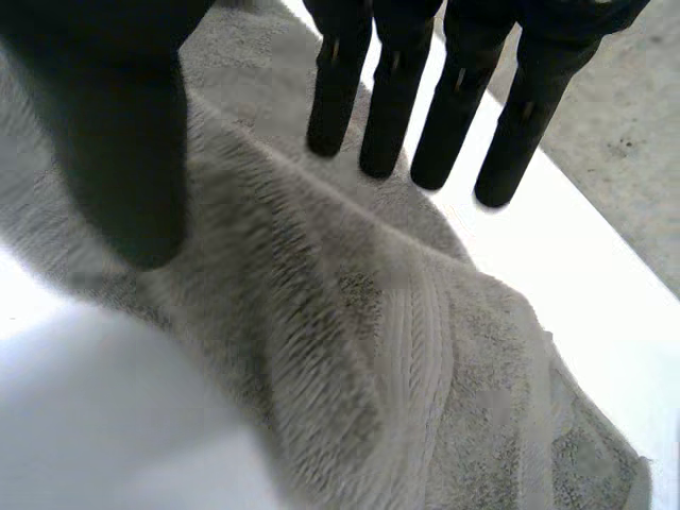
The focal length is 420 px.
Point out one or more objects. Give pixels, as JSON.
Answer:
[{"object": "towel", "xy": [351, 320]}]

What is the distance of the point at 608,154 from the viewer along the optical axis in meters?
0.543

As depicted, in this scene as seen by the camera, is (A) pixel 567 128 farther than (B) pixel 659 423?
Yes

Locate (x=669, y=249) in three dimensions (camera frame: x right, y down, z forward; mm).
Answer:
(424, -3, 527)

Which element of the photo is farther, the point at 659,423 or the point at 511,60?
the point at 511,60

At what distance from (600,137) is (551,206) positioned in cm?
15.8

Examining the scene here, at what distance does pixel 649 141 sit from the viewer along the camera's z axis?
51.3 centimetres

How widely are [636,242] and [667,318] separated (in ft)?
0.407

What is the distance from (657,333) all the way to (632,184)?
216 mm

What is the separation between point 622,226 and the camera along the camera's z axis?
1.814ft

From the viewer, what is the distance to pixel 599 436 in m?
0.251

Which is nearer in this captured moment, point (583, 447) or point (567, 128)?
point (583, 447)

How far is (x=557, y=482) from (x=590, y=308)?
7.90 inches

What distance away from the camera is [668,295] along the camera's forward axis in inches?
20.41

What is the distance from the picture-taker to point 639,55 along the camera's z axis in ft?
1.635

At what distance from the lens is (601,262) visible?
1.485 ft

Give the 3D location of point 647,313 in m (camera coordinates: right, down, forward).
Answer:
(0.326, 0.065, 0.434)

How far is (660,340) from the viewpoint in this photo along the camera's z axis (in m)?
0.407
